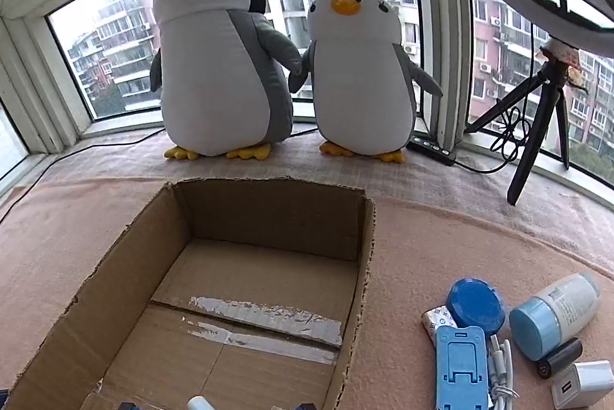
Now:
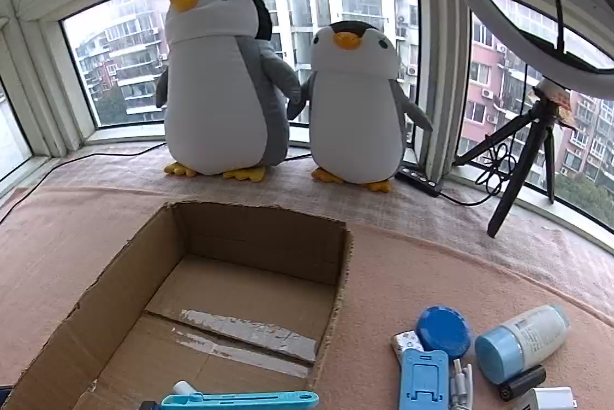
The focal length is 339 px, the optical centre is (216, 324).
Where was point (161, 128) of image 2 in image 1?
[159, 114]
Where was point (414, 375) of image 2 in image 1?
[450, 355]
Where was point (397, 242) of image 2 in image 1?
[417, 213]
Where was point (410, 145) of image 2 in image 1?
[419, 114]
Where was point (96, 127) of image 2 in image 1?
[92, 120]
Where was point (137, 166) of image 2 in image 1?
[137, 154]
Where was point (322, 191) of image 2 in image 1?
[332, 164]
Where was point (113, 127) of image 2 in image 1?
[110, 118]
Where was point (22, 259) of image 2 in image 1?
[21, 258]
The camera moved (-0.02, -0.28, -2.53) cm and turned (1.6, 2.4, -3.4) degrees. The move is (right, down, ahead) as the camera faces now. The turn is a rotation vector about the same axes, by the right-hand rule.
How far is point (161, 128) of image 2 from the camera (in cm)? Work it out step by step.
Same point in image 1: (159, 114)
Lens distortion: too large to triangulate
Depth by eye: about 56.0 cm
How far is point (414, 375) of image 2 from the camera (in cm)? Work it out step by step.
Same point in image 1: (450, 355)
Lens distortion: too large to triangulate
Depth by eye: about 20.6 cm
